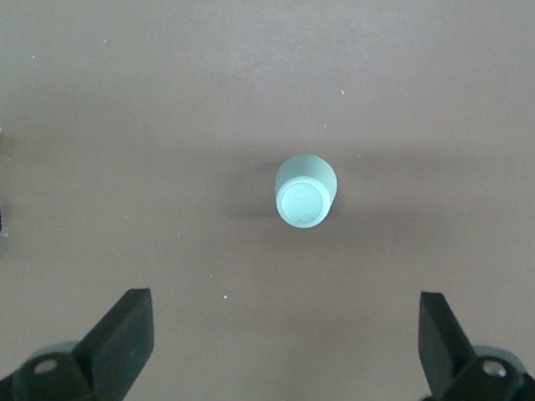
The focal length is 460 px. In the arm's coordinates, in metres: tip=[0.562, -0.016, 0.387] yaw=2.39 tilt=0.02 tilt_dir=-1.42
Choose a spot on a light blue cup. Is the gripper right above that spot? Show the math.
Light blue cup: pixel (306, 177)
Where the gripper would land: (313, 153)
Error right in the picture ≈ -0.005 m
Error up in the picture ≈ -0.013 m
Picture right, in the arm's axes = (cos(yaw), sin(yaw)) = (cos(2.39), sin(2.39)) = (-0.731, 0.683)
Picture up, in the arm's axes = (-sin(yaw), cos(yaw)) = (-0.683, -0.731)
Move = error right × picture right + error up × picture up = -0.005 × (-0.731, 0.683) + (-0.013) × (-0.683, -0.731) = (0.013, 0.006) m
New position = tip + move = (0.562, -0.016) + (0.013, 0.006) = (0.575, -0.010) m
Length of the move = √(0.013² + 0.006²) = 0.014 m
Lined up (within 0.02 m)? 0.014 < 0.02, so yes
